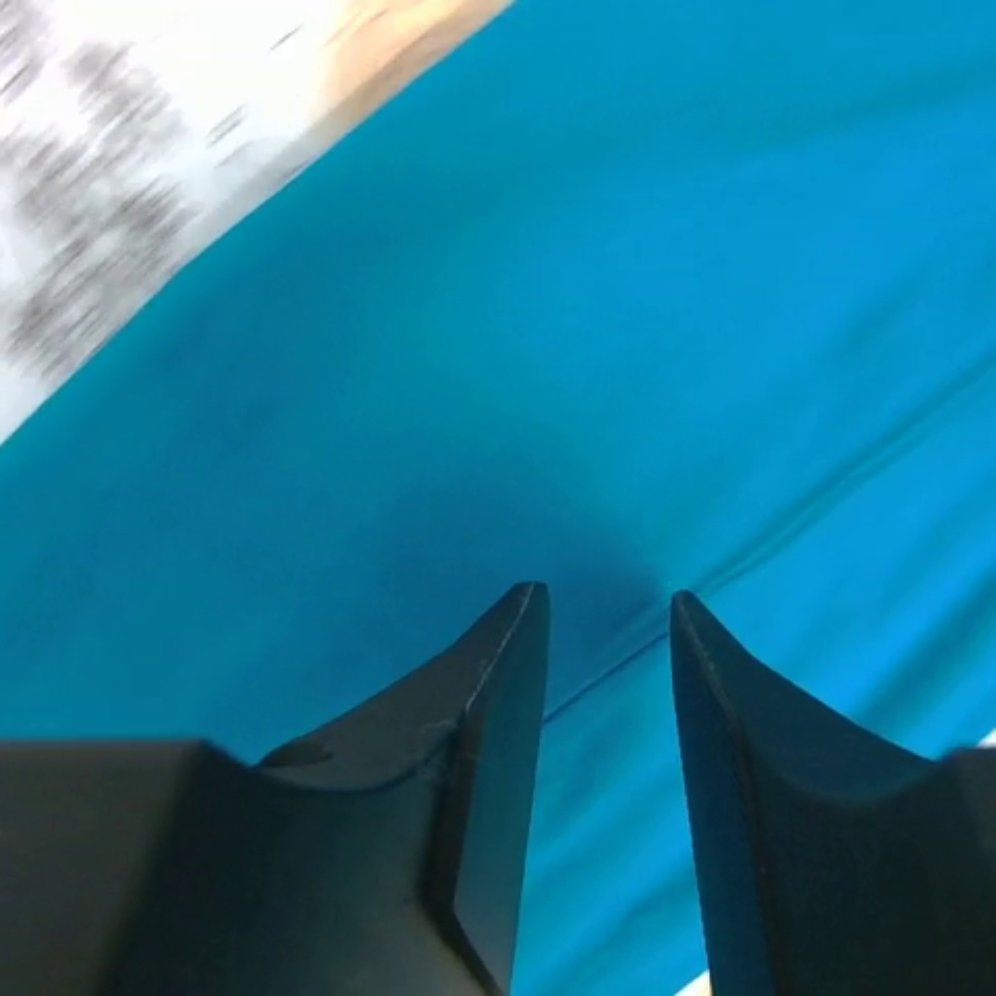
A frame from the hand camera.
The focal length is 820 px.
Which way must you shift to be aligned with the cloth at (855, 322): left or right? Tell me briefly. Right, that's it.
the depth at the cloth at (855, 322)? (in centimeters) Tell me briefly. About 15.6 centimetres from the camera.
